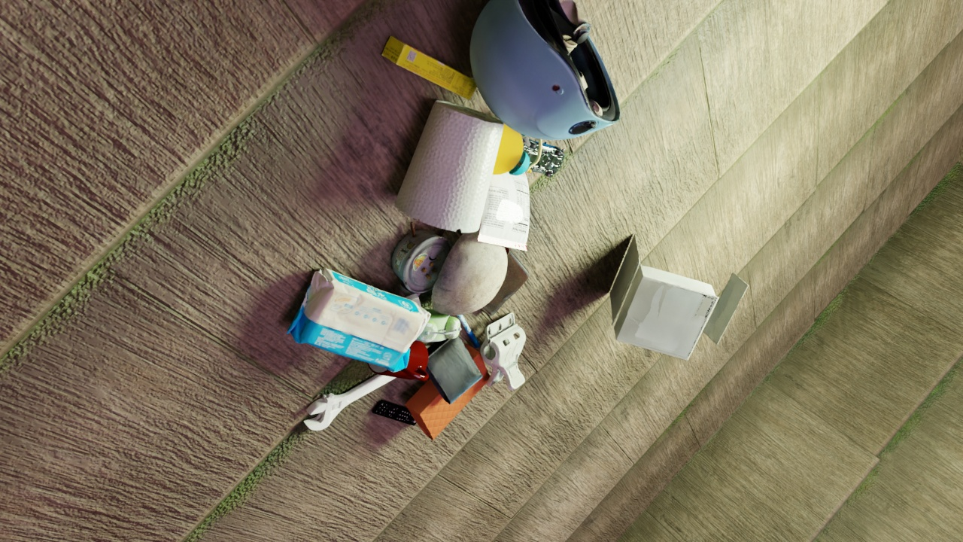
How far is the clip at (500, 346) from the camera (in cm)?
139.0
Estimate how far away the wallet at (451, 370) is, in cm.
130.8
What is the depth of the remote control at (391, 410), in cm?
135.8
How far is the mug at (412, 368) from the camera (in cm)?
119.9
